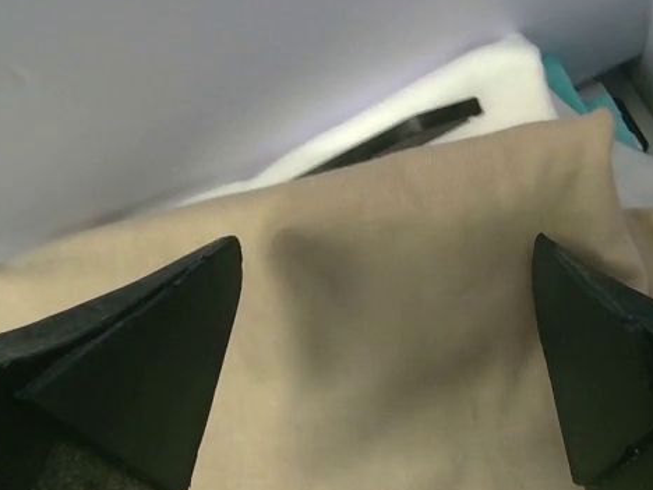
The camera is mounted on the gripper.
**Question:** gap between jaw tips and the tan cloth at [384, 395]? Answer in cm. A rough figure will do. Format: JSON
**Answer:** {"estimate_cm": 4}

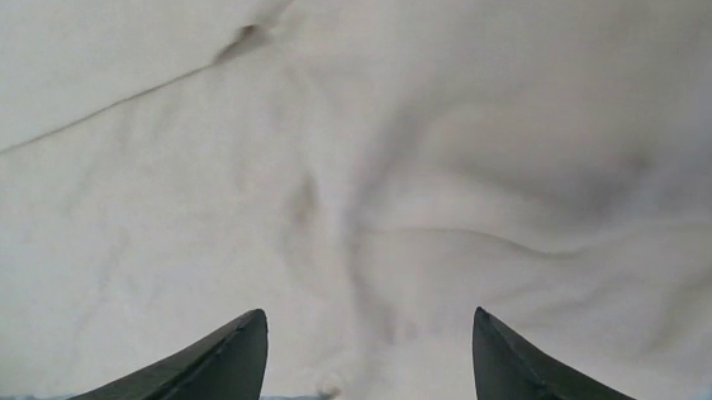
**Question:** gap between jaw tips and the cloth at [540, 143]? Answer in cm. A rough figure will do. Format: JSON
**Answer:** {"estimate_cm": 11}

